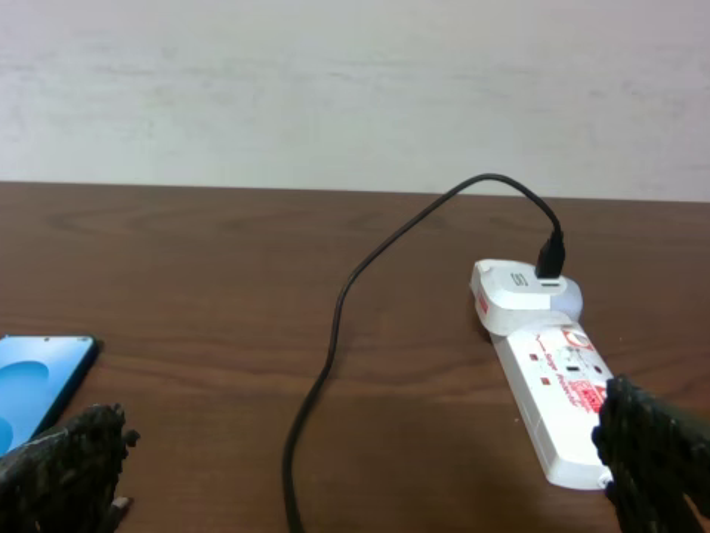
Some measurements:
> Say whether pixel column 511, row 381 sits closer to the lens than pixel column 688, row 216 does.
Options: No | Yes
Yes
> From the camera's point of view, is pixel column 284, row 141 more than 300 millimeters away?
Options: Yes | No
Yes
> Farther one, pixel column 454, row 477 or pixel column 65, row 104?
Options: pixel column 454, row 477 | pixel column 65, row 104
pixel column 65, row 104
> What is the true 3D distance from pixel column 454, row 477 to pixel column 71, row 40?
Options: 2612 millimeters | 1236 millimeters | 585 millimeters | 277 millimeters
585 millimeters
